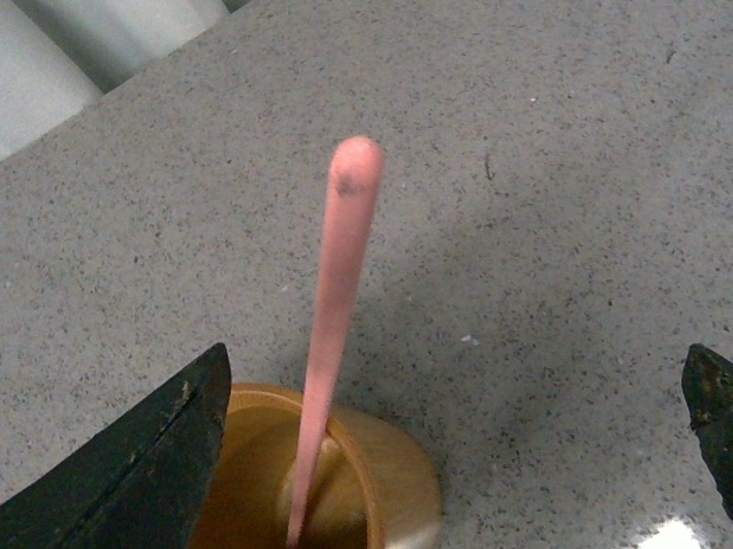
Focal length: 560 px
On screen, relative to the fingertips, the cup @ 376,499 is lower.
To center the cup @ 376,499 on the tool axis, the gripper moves 1.4 cm left and 5.6 cm down.
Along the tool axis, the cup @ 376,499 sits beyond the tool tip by 1.0 cm.
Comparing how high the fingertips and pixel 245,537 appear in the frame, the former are higher.
